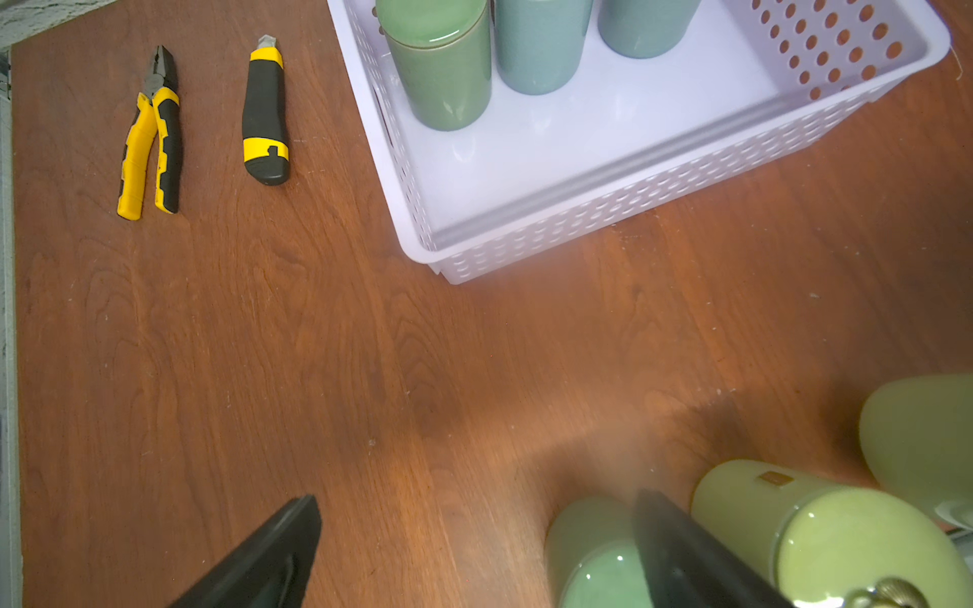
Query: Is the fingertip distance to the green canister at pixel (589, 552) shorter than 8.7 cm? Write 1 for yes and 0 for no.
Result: 0
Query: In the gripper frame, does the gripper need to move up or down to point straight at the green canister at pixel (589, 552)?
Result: down
